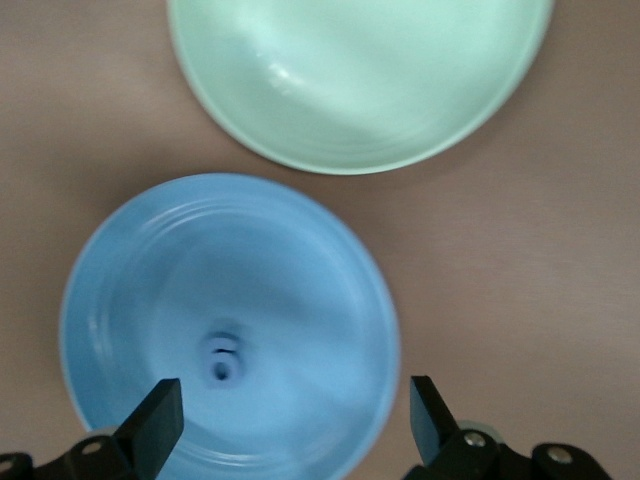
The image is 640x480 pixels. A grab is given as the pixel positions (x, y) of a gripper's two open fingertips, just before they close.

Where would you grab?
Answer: [[188, 361], [259, 358]]

